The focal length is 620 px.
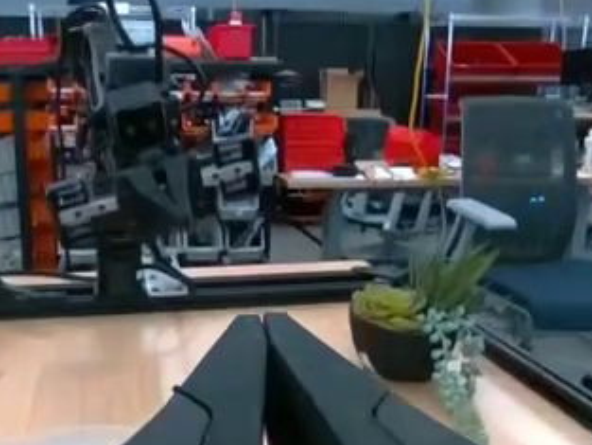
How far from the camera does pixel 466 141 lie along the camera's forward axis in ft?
7.574

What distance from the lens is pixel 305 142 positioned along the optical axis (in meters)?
2.508

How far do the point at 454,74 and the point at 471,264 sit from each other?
3.988 meters

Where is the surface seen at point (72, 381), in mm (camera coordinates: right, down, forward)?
(-207, 148, 540)

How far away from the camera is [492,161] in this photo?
2.344 m

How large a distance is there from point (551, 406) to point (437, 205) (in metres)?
2.969

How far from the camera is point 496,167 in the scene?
234.8 cm

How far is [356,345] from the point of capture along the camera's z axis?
1.937 feet

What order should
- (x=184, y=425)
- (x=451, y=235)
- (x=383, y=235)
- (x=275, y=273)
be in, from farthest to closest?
(x=383, y=235) > (x=451, y=235) > (x=275, y=273) > (x=184, y=425)

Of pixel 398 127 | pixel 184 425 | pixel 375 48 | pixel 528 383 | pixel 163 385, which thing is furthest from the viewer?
pixel 375 48

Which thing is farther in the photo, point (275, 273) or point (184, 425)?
point (275, 273)

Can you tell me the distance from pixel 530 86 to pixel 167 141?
14.355ft

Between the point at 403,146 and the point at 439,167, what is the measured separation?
18.8 cm

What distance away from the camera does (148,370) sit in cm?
57.2

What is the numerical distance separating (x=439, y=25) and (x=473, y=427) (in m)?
4.864

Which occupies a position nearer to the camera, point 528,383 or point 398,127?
point 528,383

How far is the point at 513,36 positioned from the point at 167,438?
536.9 cm

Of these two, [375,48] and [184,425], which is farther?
[375,48]

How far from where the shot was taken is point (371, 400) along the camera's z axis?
7.2 centimetres

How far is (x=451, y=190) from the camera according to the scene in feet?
8.316

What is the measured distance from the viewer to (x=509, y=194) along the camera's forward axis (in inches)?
92.69

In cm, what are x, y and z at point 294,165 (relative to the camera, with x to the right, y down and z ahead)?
(-1.9, -22.8, 249.8)

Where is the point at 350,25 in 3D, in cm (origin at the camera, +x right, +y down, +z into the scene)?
(37.3, -142.3, 455.7)
